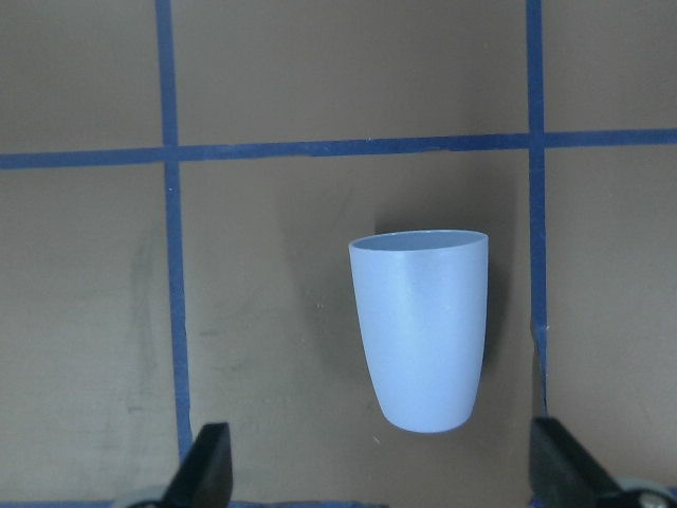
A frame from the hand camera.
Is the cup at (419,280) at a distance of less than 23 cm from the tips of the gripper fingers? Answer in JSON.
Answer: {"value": true}
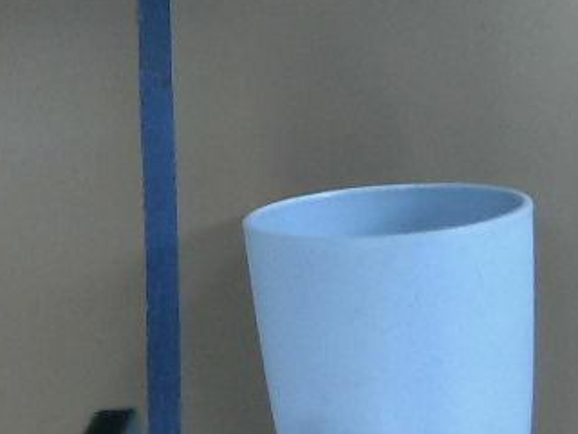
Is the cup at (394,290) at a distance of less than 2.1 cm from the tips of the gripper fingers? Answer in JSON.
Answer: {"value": false}
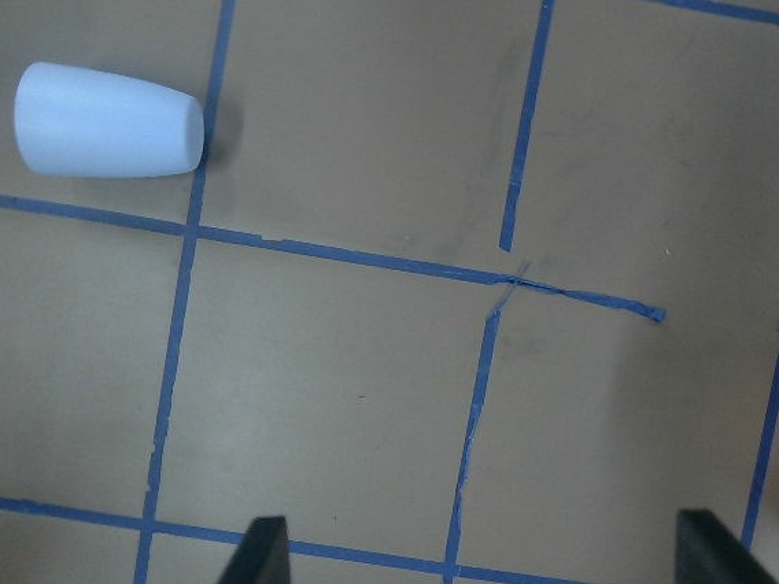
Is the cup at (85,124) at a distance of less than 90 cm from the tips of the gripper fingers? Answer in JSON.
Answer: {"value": true}
